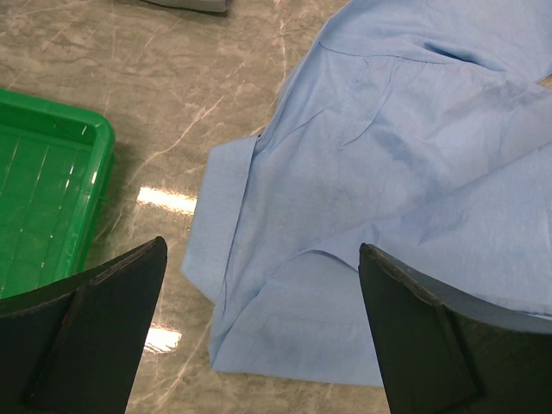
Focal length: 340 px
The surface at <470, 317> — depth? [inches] about 2.8in
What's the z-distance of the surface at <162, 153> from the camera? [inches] about 12.9in
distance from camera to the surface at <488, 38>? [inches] about 15.7in
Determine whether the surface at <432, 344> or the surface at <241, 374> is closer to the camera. the surface at <432, 344>
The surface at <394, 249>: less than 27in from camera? yep
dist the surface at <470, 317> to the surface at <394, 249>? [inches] about 11.5in
